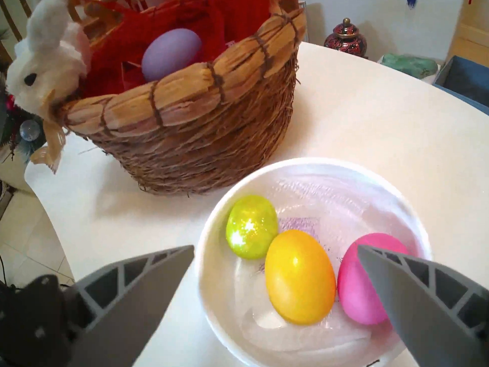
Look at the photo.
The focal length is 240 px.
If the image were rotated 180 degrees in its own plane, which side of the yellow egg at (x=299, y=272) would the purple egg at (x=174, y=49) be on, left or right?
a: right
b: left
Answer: a: right
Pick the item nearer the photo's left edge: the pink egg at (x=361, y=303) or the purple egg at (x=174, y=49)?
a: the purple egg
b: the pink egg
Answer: a: the purple egg
